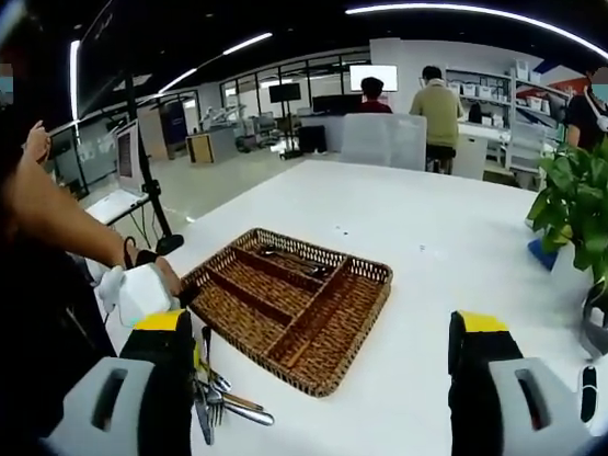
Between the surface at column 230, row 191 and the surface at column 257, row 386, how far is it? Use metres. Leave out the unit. 3.23
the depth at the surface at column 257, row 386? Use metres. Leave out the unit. 0.28
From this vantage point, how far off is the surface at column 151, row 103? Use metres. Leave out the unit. 4.71
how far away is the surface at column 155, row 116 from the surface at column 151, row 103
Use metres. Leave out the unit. 0.47
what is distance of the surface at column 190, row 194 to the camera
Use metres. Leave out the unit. 3.40
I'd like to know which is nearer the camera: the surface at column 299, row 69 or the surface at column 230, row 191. surface at column 230, row 191
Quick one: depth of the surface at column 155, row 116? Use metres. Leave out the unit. 4.82
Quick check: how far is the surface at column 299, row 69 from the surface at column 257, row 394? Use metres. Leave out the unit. 6.32
